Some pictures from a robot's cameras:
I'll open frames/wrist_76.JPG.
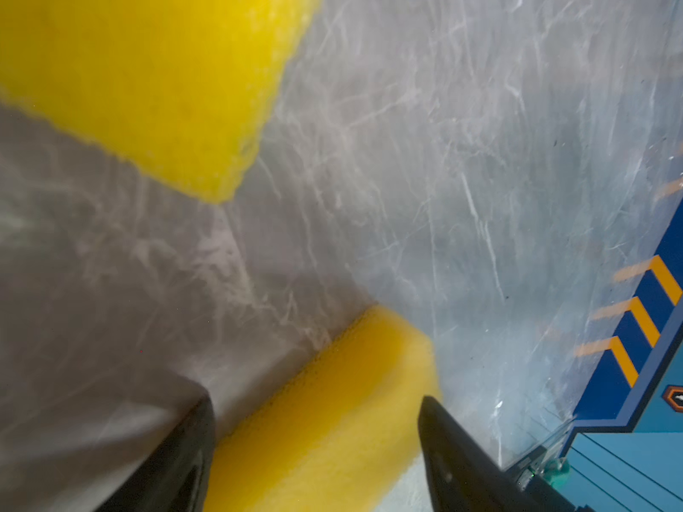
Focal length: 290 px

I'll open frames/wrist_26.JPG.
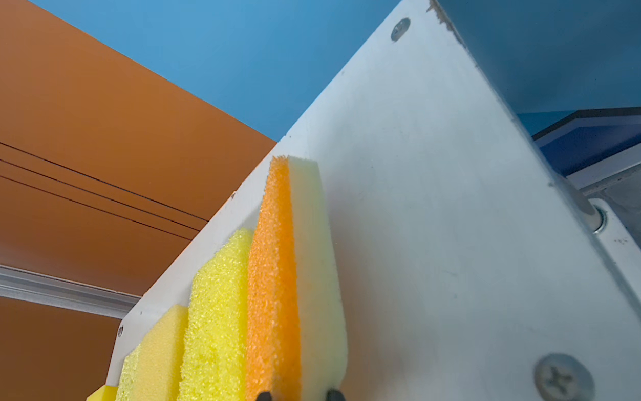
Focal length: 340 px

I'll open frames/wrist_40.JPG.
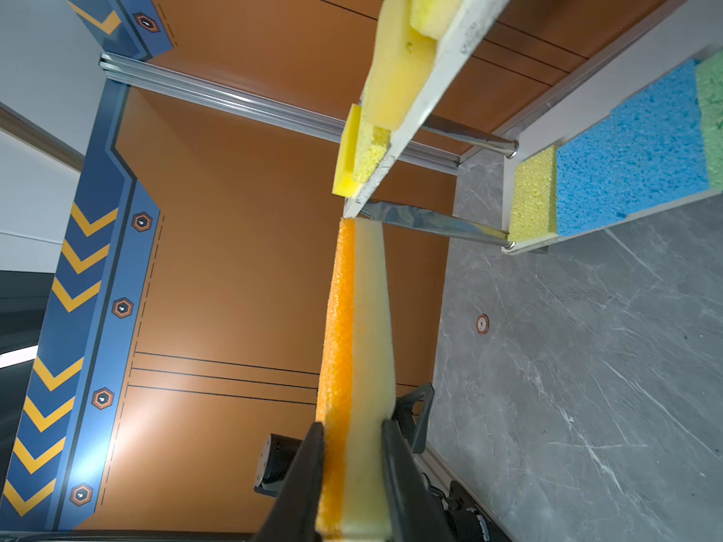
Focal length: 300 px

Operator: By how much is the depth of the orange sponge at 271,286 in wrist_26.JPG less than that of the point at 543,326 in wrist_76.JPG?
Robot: 18.6 cm.
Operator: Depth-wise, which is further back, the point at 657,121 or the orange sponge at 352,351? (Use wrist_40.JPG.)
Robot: The point at 657,121.
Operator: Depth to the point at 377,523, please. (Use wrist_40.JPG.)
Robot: Approximately 7.5 cm.
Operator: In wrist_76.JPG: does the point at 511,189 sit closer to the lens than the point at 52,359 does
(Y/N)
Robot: N.
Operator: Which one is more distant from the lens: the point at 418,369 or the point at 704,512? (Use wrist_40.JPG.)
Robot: The point at 418,369.
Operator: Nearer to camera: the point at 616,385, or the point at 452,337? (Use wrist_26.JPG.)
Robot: The point at 616,385.
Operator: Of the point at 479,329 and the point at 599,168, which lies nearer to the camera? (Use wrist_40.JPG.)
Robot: The point at 599,168.
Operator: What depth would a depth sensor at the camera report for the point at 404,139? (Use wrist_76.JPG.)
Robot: Approximately 10.8 cm.
